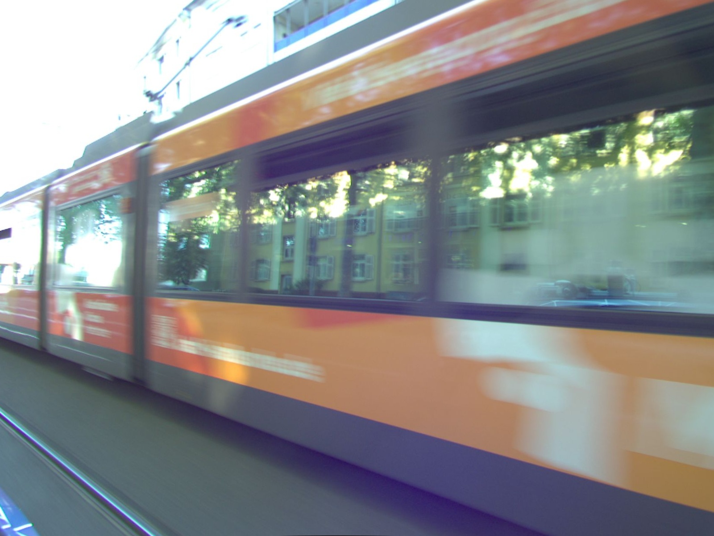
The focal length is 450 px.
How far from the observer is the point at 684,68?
6.00 ft

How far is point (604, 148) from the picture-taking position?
6.48ft

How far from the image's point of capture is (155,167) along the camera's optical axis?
4688 millimetres

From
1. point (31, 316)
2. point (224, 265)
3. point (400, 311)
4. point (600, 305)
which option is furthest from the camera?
point (31, 316)

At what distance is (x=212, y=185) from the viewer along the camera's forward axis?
13.0ft

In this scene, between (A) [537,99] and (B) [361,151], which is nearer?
(A) [537,99]

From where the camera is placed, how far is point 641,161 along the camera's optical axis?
1.93 metres

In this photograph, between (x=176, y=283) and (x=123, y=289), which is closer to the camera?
(x=176, y=283)

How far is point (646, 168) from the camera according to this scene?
6.29 feet

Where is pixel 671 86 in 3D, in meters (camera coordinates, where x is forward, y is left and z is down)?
(1.82, -1.25, -0.70)

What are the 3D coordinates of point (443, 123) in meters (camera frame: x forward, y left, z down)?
(2.49, -0.47, -0.78)

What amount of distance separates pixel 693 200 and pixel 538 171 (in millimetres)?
649

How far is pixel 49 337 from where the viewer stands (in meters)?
6.91

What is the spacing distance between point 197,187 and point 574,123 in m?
3.22

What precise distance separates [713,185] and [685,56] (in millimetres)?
567

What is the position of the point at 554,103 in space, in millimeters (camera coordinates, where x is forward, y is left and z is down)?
(2129, -922, -752)

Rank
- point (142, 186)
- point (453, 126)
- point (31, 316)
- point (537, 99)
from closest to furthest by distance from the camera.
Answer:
1. point (537, 99)
2. point (453, 126)
3. point (142, 186)
4. point (31, 316)

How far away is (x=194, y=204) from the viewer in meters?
4.16

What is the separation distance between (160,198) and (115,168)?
126 centimetres

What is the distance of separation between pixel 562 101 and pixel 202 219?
126 inches

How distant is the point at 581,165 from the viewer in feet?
6.72

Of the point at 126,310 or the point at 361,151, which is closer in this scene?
the point at 361,151

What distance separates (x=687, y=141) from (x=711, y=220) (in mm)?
320
